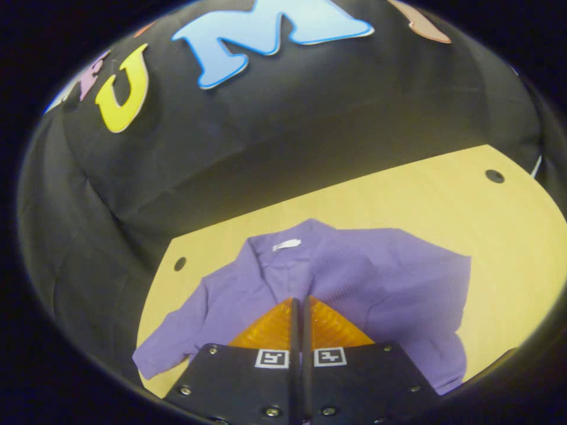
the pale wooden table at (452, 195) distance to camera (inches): 10.8
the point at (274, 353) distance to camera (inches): 2.6
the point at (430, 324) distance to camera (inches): 4.9
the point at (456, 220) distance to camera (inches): 9.3
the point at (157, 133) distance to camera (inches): 14.8
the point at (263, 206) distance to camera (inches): 22.0
